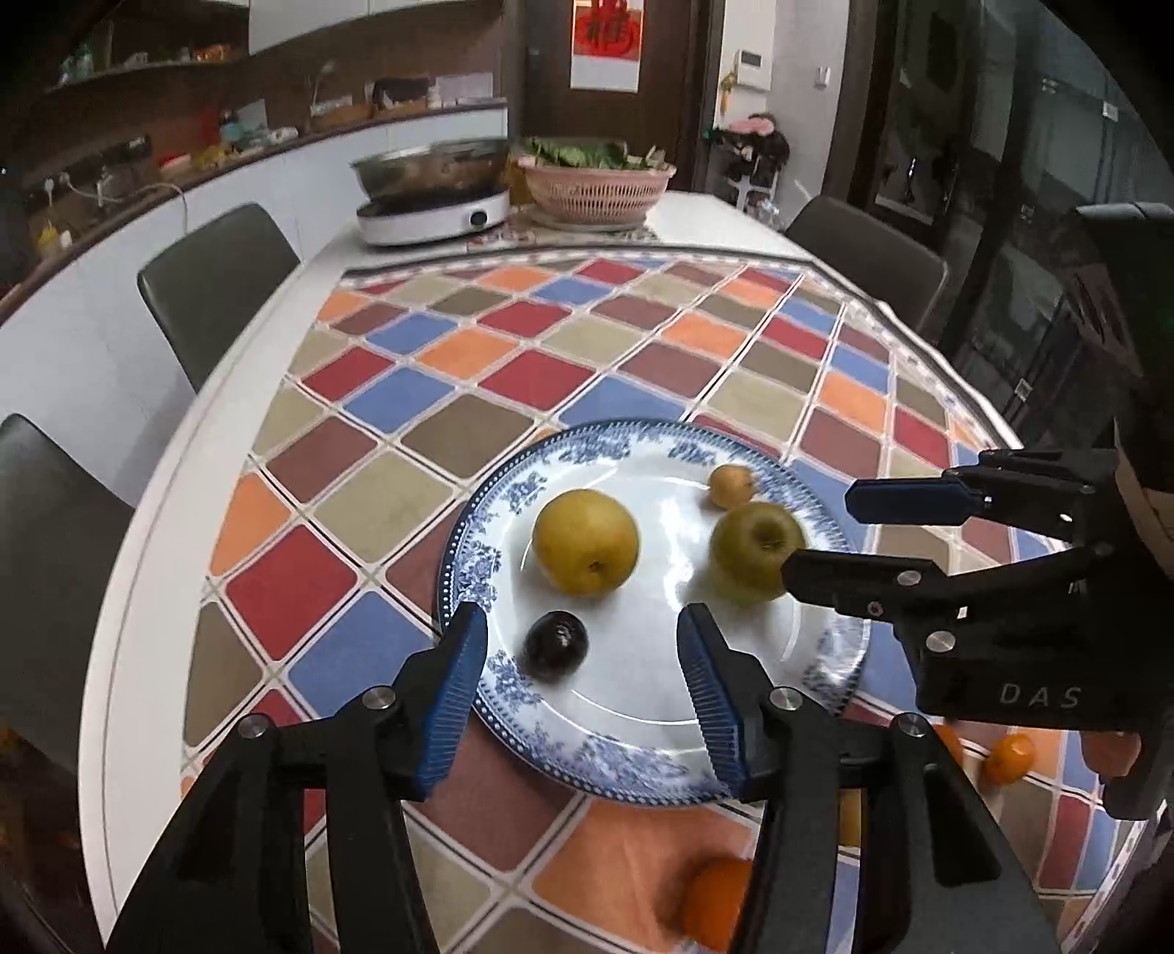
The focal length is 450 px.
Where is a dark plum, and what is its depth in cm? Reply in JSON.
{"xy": [556, 646], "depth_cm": 17.5}
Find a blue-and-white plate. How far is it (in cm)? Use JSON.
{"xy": [470, 544], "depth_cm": 21.9}
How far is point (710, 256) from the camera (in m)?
0.561
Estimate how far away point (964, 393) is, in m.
0.387
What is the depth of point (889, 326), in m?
0.474
